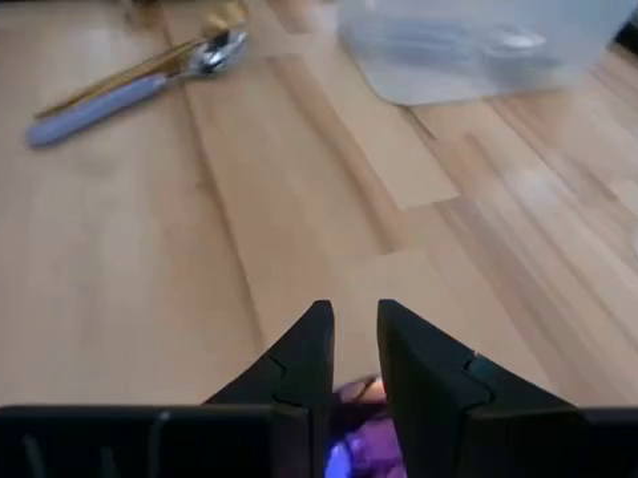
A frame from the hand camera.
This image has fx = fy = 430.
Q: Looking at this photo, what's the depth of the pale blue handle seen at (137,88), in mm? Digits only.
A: 286
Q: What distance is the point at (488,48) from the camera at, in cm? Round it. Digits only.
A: 31
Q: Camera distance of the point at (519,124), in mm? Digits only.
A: 303
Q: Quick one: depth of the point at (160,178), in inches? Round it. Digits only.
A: 10
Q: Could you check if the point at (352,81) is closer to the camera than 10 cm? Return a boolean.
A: false
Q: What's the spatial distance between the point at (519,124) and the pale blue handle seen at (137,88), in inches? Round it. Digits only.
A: 10
